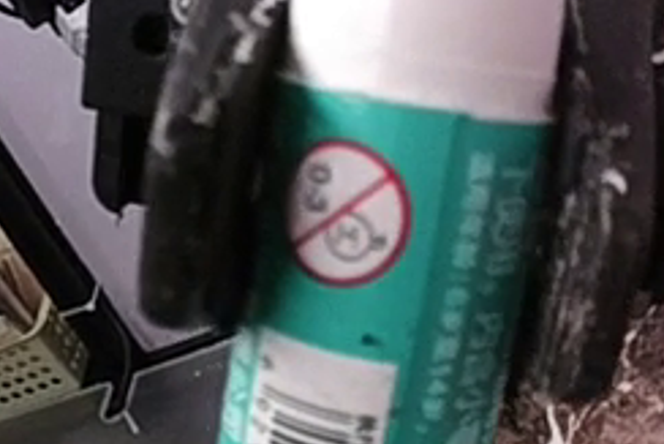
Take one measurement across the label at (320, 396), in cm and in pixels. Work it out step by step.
Actual span ~ 2.2 cm
Edges: (227, 379), (494, 428)
Apparent span = sqrt((494 - 227)**2 + (428 - 379)**2) = 271 px
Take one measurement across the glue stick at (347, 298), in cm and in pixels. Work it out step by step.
Actual span ~ 2.0 cm
Edges: (254, 283), (514, 326)
Apparent span = sqrt((514 - 254)**2 + (326 - 283)**2) = 264 px
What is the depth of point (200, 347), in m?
0.765
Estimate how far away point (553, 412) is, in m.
0.505
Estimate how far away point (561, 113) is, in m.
0.066
